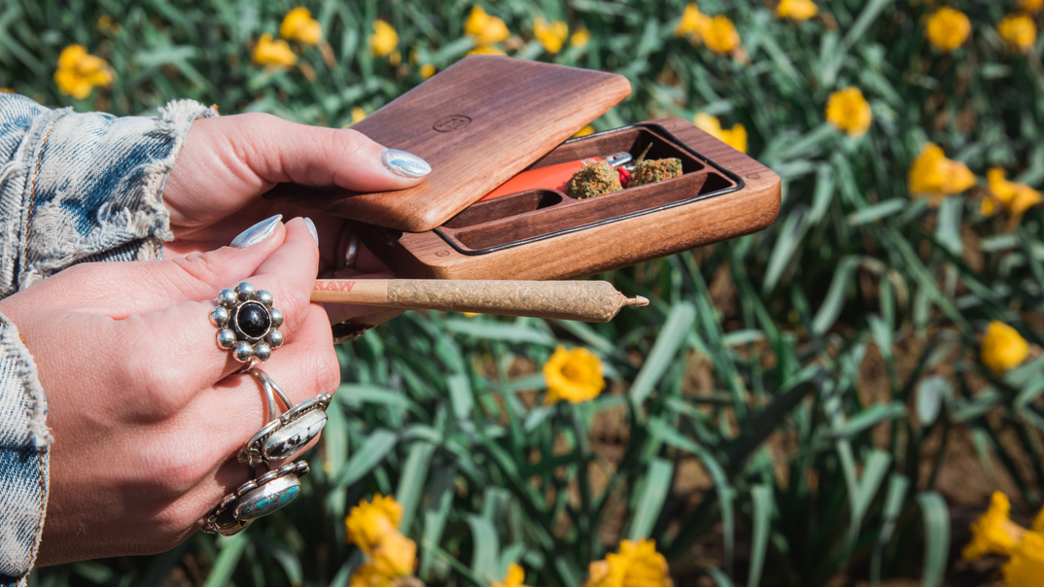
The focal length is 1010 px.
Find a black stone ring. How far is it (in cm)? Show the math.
Location: (246, 323)
Opposite edges: (232, 290), (263, 361)
Size in pixels = √((263 − 232)² + (361 − 290)²) = 77 px
Actual size ≈ 2.2 cm
Distance = focal length × actual size ÷ size in pixels = 1010 × 2.2 ÷ 77 = 28.9 cm
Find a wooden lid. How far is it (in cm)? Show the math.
Location: (469, 135)
Opposite edges: (277, 197), (616, 76)
Size in pixels = √((616 − 277)² + (197 − 76)²) = 360 px
Actual size ≈ 12.9 cm
Distance = focal length × actual size ÷ size in pixels = 1010 × 12.9 ÷ 360 = 36.2 cm
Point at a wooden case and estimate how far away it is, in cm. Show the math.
Location: (539, 217)
Opposite edges: (277, 189), (777, 189)
Size in pixels = 777 − 277 = 500 px
Actual size ≈ 17.1 cm
Distance = focal length × actual size ÷ size in pixels = 1010 × 17.1 ÷ 500 = 34.5 cm
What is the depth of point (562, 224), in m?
0.336
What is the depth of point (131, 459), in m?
0.276
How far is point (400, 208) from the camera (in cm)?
33.1
